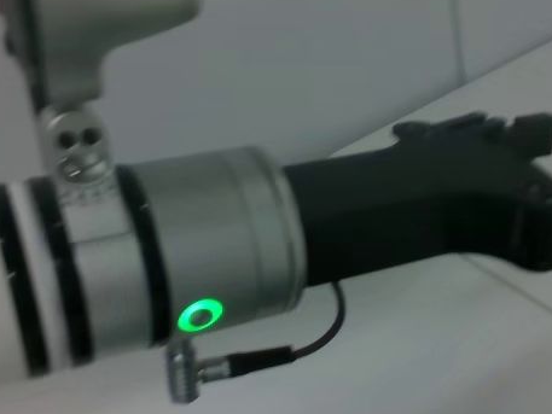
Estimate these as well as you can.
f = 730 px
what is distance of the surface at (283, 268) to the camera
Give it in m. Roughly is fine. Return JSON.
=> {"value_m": 0.25}
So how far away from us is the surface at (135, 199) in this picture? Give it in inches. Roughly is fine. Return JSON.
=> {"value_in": 10}
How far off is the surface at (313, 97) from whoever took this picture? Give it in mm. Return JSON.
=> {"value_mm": 709}
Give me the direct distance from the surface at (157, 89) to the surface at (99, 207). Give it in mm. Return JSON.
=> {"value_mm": 410}
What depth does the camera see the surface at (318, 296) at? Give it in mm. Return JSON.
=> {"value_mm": 562}
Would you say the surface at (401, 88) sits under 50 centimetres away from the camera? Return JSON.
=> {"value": false}
